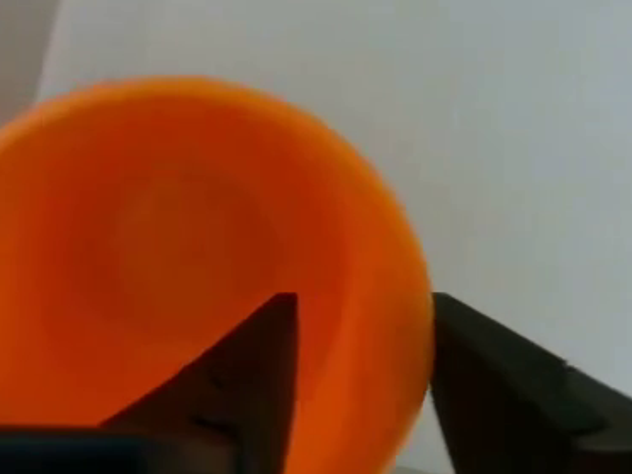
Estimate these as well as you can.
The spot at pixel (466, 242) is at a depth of 20.9 centimeters.
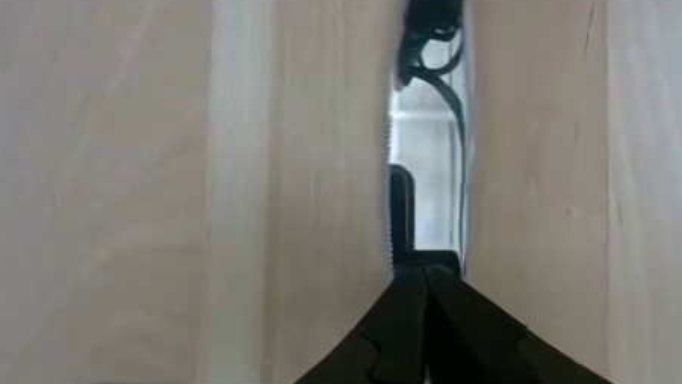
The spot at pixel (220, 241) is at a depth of 9.5 centimeters.
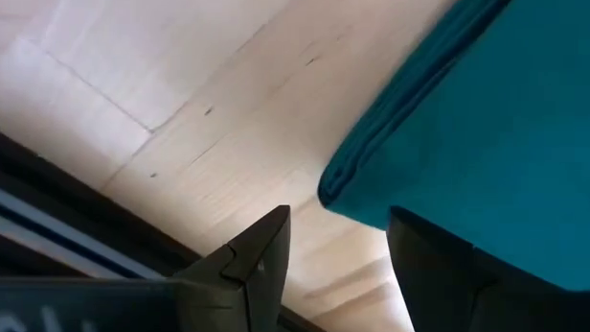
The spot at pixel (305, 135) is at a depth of 12.5 centimeters.
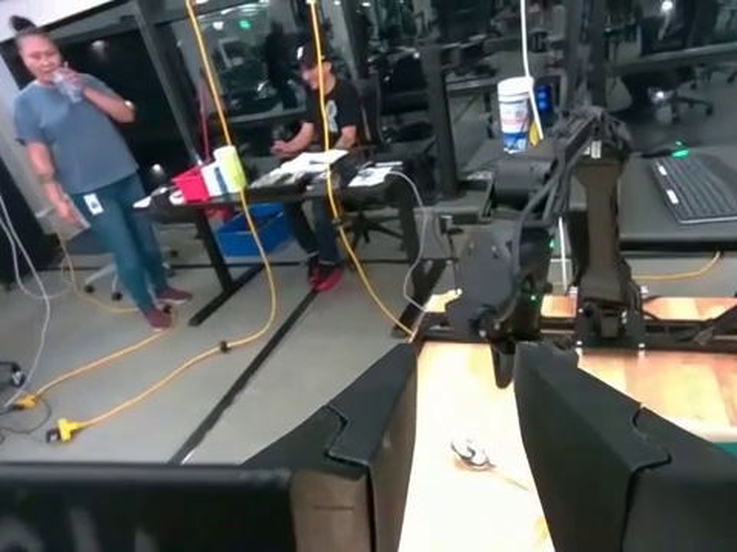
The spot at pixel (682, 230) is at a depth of 107.4 centimeters.
